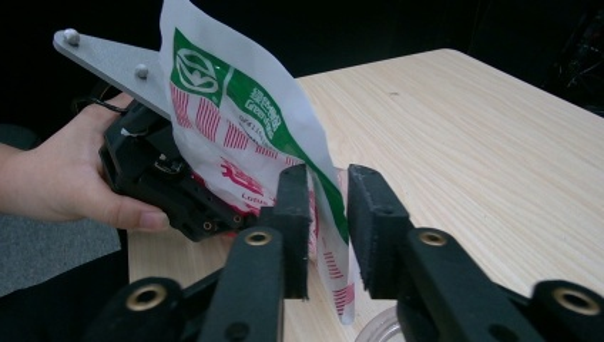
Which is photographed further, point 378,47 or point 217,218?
point 378,47

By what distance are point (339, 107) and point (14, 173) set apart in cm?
35.2

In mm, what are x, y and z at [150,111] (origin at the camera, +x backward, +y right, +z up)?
(-162, -79, 32)

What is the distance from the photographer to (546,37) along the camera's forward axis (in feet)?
4.016

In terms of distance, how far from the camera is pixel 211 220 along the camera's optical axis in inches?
7.64

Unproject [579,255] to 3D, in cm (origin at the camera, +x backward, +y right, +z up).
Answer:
(-26.2, 23.7, -7.1)

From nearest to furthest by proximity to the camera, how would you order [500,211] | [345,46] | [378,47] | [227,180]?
1. [227,180]
2. [500,211]
3. [345,46]
4. [378,47]

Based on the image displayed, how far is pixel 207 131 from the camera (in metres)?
0.137

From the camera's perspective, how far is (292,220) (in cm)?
7.5

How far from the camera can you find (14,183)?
196mm

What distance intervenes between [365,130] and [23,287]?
109.4cm

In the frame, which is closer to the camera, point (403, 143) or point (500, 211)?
point (500, 211)

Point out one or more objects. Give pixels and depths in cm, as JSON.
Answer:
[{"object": "packet", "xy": [235, 120], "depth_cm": 11.4}]

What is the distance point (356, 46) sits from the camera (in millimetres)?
1374

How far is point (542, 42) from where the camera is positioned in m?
1.239

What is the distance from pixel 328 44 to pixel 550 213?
3.758 feet

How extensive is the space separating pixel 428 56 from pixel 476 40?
40.72 inches

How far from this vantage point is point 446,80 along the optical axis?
19.61 inches
